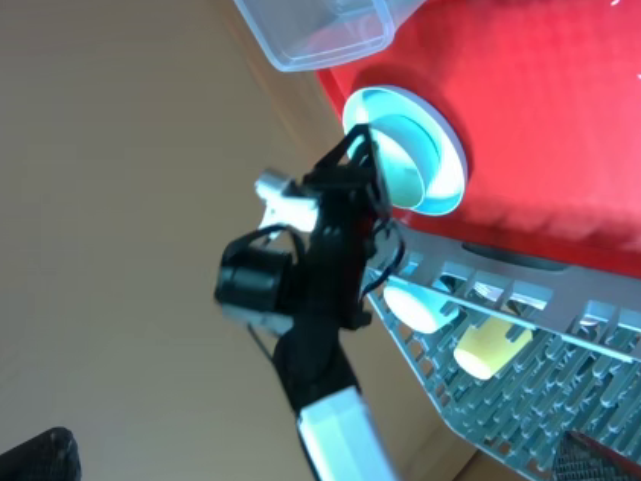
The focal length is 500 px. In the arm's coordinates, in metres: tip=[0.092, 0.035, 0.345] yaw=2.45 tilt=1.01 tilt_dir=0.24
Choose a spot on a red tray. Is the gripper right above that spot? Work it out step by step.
Red tray: at (558, 76)
Going straight down, the gripper lands: above the image
Gap right in the image ≈ -0.062 m
Gap up in the image ≈ -0.209 m
Image right, in the arm's axes = (cos(yaw), sin(yaw)) = (cos(2.45), sin(2.45)) = (-0.770, 0.638)
Image up, in the arm's axes = (-sin(yaw), cos(yaw)) = (-0.638, -0.770)
Move = gap right × image right + gap up × image up = -0.062 × (-0.770, 0.638) + (-0.209) × (-0.638, -0.770) = (0.181, 0.121) m
New position = tip + move = (0.092, 0.035) + (0.181, 0.121) = (0.273, 0.156) m
Distance to move = √(0.181² + 0.121²) = 0.218 m
Lined up (within 0.02 m)? 0.218 ≥ 0.02, so no
